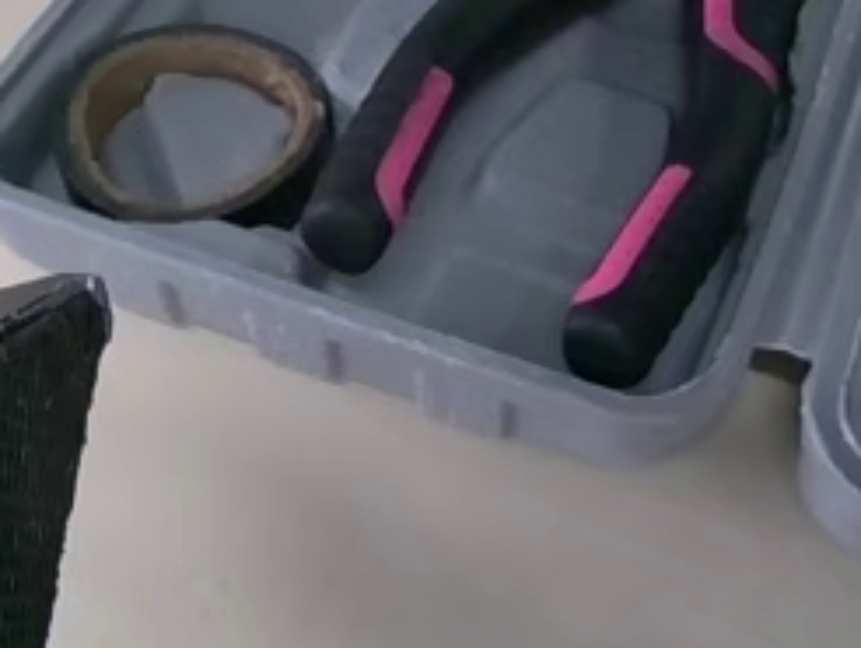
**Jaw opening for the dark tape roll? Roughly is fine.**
4 cm

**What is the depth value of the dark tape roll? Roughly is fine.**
22 cm

